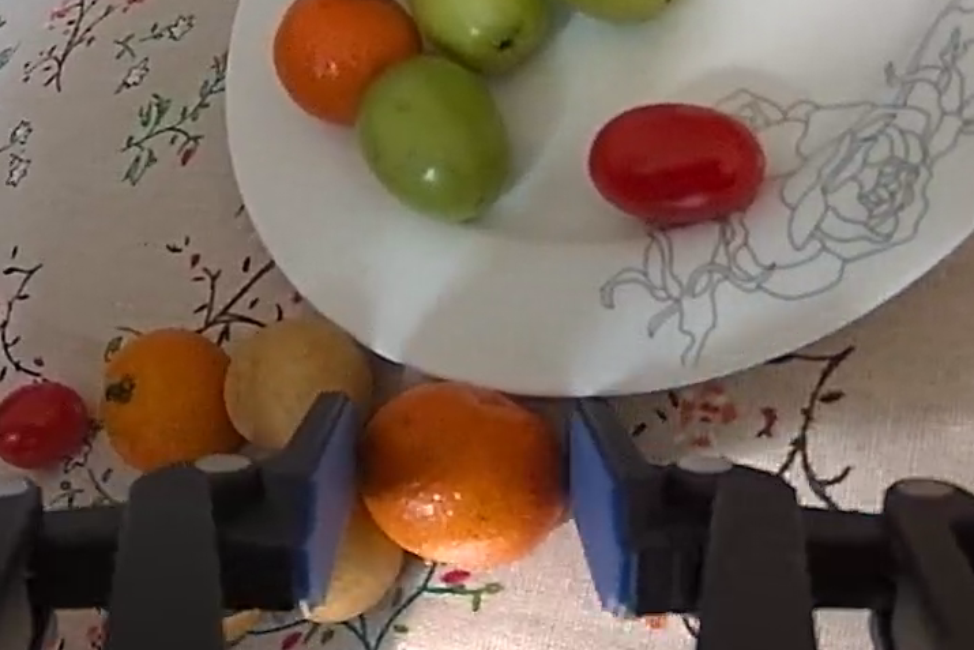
Would the cherry tomato near (677, 162) have a bigger row number than the mandarin near (462, 473) in an image array where row 0 is the top?
=> No.
Should a planner that only sees the left half of the picture be able to grasp the cherry tomato near (677, 162)?
=> No.
If I nudge the cherry tomato near (677, 162) away from the mandarin near (462, 473), which way does it travel in the photo, left or right?
=> Right.
If the photo were flipped upside down, which of the cherry tomato near (677, 162) or the mandarin near (462, 473) would end up nearer the bottom edge?
=> The cherry tomato.
